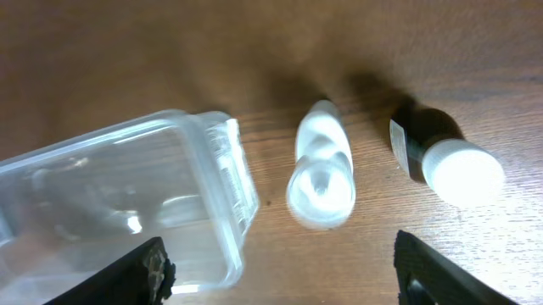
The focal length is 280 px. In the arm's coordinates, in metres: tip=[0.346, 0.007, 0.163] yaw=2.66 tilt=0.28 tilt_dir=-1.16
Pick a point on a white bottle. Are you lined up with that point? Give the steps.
White bottle: at (321, 194)
Going straight down, the gripper lands at: (310, 144)
Error right in the image ≈ 0.015 m
Error up in the image ≈ -0.003 m
Image right, in the arm's axes = (cos(yaw), sin(yaw)) = (cos(2.66), sin(2.66)) = (-0.886, 0.463)
Image up, in the arm's axes = (-sin(yaw), cos(yaw)) = (-0.463, -0.886)
Move = error right * image right + error up * image up = 0.015 * (-0.886, 0.463) + (-0.003) * (-0.463, -0.886) = (-0.012, 0.010) m
Target = tip + move = (0.346, 0.007) + (-0.012, 0.010) = (0.334, 0.017) m
Length of the move = sqrt((-0.012)^2 + 0.010^2) = 0.016 m
Lined up (within 0.02 m)? 0.016 < 0.02, so yes
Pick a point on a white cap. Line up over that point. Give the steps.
White cap: at (462, 170)
Going straight down, the gripper lands at: (310, 144)
Error right in the image ≈ 0.082 m
Error up in the image ≈ 0.017 m (measured parallel to the ground, though from here the point appears below the landing spot)
Image right, in the arm's axes = (cos(yaw), sin(yaw)) = (cos(2.66), sin(2.66)) = (-0.886, 0.463)
Image up, in the arm's axes = (-sin(yaw), cos(yaw)) = (-0.463, -0.886)
Move = error right * image right + error up * image up = 0.082 * (-0.886, 0.463) + 0.017 * (-0.463, -0.886) = (-0.081, 0.023) m
Target = tip + move = (0.346, 0.007) + (-0.081, 0.023) = (0.265, 0.030) m
Length of the move = sqrt((-0.081)^2 + 0.023^2) = 0.084 m
Already lined up (within 0.02 m)? 0.084 >= 0.02, so no
